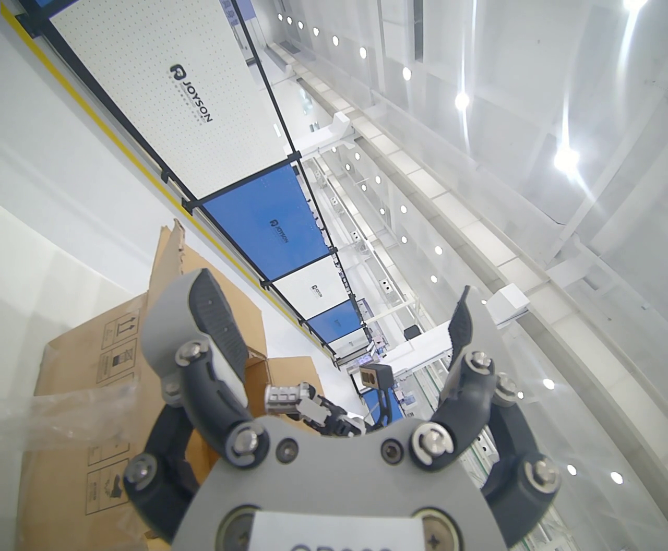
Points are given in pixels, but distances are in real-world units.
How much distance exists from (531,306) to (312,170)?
6913 millimetres

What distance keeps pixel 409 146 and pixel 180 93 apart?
19.553 ft

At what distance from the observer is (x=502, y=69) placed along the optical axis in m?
3.73

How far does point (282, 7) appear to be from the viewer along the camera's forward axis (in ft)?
24.15

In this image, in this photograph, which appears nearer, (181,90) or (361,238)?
(181,90)

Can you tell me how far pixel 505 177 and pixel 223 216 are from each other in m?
5.02

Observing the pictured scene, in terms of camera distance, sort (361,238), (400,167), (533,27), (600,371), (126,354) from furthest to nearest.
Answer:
1. (361,238)
2. (400,167)
3. (600,371)
4. (533,27)
5. (126,354)

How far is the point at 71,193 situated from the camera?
114.9cm

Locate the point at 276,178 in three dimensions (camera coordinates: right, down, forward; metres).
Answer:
(-0.633, -0.977, 2.470)

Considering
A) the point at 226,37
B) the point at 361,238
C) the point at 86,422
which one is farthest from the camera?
the point at 361,238

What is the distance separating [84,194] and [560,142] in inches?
215.79

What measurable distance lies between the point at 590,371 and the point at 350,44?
9.15 metres

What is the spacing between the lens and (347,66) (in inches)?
276.89

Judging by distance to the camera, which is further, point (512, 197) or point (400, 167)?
point (400, 167)

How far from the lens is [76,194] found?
1180mm

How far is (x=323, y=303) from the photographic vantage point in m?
4.43

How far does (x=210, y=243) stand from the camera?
2520 millimetres

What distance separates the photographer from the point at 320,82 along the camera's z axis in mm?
7847

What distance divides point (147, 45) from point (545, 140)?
5.09 m

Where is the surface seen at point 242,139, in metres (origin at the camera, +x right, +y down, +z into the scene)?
(-0.836, -1.168, 2.091)

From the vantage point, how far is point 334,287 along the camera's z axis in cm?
418.0

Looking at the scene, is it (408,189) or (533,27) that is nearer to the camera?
(533,27)

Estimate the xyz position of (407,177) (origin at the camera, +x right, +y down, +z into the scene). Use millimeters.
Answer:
(1703, -2492, 6263)
